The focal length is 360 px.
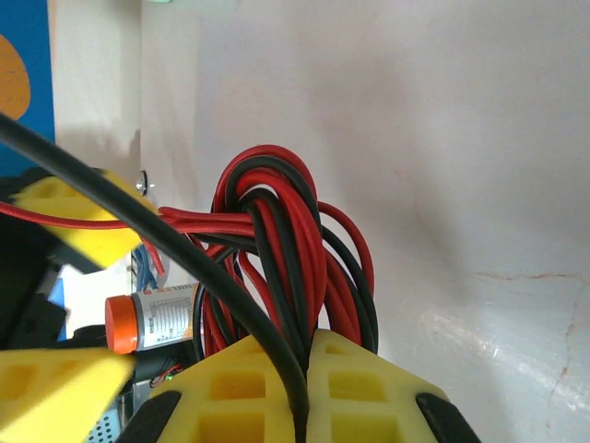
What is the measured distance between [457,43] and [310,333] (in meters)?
0.142

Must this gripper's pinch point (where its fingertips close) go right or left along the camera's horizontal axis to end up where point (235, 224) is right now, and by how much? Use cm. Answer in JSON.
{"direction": "left", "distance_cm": 1.7}

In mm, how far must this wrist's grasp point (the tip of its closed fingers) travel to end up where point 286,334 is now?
17

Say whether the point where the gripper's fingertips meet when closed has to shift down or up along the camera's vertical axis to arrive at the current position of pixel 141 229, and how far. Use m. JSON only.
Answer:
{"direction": "up", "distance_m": 0.033}

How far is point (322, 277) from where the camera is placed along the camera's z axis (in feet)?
0.295

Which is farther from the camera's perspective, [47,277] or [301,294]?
[47,277]

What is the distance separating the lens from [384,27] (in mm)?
187

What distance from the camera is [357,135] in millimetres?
207

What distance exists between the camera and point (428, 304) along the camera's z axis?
0.573ft

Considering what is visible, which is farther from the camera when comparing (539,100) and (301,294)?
(539,100)

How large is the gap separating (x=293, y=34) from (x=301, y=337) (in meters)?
0.232

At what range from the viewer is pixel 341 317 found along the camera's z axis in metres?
0.098

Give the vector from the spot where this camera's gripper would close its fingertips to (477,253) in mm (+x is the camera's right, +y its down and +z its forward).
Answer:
(77, -20, 59)

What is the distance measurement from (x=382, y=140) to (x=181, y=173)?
0.335m

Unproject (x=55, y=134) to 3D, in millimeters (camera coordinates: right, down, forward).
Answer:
(-414, -152, 625)

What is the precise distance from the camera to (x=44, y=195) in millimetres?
168

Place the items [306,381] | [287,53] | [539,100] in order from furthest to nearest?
[287,53]
[539,100]
[306,381]

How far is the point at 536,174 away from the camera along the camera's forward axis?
0.133m

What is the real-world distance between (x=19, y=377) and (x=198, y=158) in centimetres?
32.3

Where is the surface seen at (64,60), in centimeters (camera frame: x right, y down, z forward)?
(-38.8, -27.3, 60.7)

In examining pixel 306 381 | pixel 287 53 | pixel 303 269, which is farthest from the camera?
pixel 287 53

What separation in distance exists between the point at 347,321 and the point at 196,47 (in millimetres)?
393

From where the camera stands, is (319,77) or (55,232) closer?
(55,232)

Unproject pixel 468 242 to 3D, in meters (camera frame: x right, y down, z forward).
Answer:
(0.076, 0.009, 0.156)

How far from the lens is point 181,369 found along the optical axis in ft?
1.601

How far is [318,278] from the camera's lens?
0.294 feet

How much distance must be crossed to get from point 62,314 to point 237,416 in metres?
0.178
